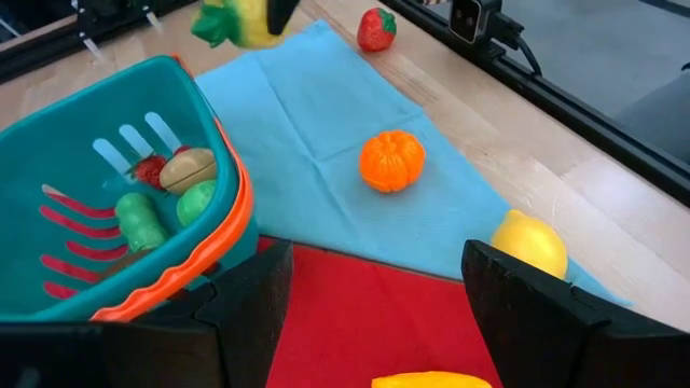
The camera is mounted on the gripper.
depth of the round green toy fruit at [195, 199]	262 mm.
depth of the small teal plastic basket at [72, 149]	320 mm.
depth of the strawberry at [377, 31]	391 mm.
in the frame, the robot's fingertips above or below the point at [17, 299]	Above.
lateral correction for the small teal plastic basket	Left.
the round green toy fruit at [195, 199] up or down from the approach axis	Down.
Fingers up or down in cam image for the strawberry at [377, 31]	Up.
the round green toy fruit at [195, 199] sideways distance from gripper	126 mm left.
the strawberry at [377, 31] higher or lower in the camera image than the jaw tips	Higher.
